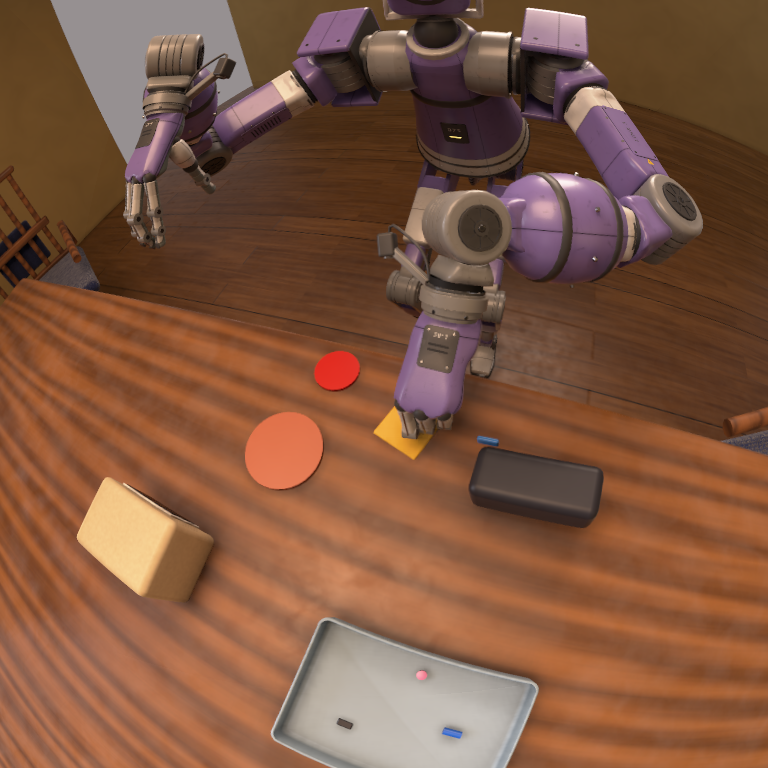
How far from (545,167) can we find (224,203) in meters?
2.05

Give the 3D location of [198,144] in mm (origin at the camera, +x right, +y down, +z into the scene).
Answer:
(-316, -408, 541)

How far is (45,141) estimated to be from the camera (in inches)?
71.03

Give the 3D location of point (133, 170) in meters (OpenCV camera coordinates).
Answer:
(-0.303, -0.258, 0.365)

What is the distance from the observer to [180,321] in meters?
0.61

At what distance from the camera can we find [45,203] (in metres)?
2.03

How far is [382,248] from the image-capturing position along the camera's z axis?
15.27 inches

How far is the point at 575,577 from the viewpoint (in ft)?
1.12

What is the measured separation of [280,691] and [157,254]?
2.44m

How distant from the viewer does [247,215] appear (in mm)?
2115

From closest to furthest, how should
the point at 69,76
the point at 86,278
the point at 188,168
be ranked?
the point at 188,168 < the point at 86,278 < the point at 69,76

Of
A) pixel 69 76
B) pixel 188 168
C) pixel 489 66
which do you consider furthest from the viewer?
pixel 69 76

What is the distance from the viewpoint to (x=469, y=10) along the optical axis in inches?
15.53

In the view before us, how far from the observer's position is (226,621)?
14.13 inches

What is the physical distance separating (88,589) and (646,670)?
2.234ft

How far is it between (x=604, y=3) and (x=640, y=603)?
14.509 feet

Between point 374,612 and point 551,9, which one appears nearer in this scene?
point 374,612

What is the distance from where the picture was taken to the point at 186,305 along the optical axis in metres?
1.76

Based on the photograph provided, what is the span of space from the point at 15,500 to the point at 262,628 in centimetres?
53.5

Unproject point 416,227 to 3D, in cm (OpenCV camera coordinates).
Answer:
(8.2, -39.4, 94.5)

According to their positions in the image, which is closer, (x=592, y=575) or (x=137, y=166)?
(x=592, y=575)

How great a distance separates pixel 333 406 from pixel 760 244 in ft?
9.13

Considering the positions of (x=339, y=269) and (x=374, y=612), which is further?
(x=339, y=269)
